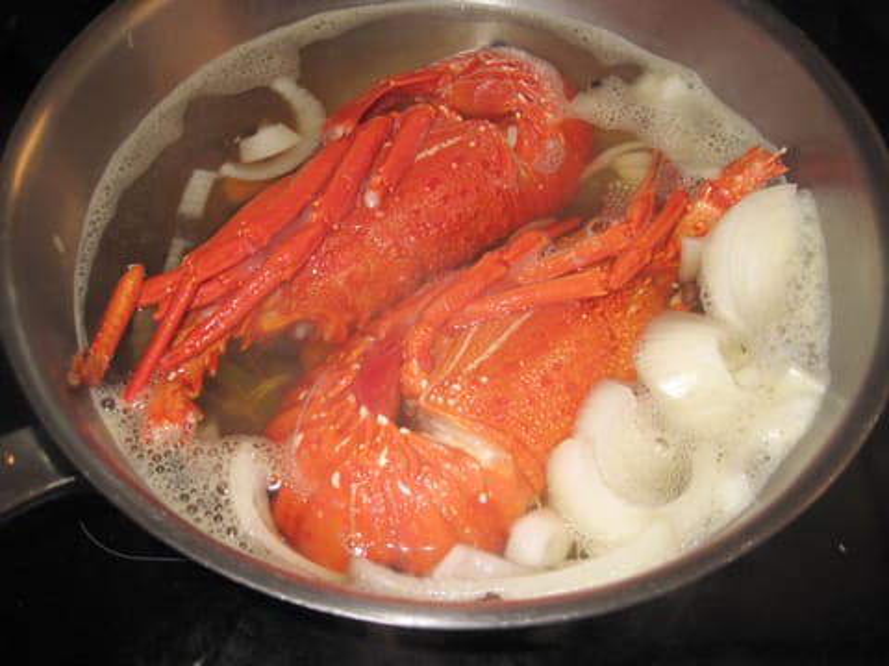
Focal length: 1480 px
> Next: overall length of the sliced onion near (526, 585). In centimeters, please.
About 8.5 centimetres.
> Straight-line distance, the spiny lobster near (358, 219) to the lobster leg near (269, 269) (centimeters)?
About 3.3 centimetres.
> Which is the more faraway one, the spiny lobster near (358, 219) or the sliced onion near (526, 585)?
The spiny lobster.
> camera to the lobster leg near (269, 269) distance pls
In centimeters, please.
About 43.3 centimetres.
